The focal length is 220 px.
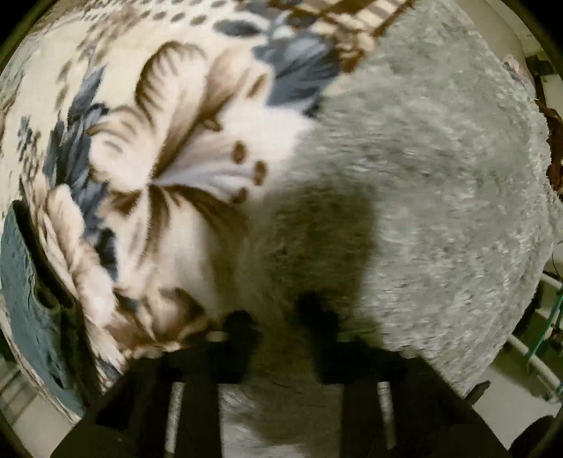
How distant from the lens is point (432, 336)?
0.059 m

